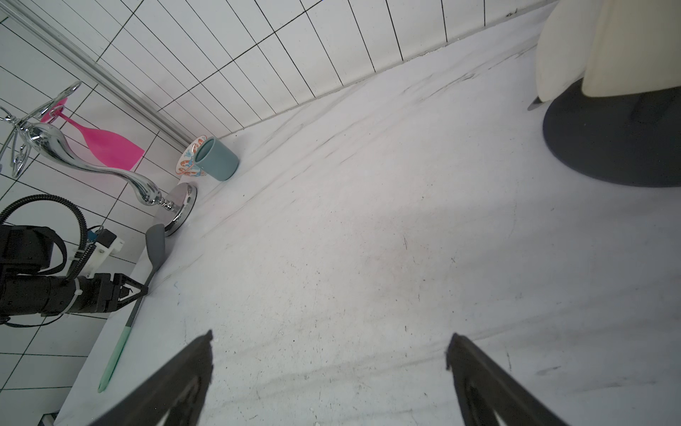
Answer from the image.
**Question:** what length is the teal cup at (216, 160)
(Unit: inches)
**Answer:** 3.9

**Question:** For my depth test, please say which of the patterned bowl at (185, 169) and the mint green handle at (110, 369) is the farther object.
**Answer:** patterned bowl

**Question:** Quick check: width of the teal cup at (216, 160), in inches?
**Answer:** 2.8

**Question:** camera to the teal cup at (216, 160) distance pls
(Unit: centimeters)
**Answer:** 53.7

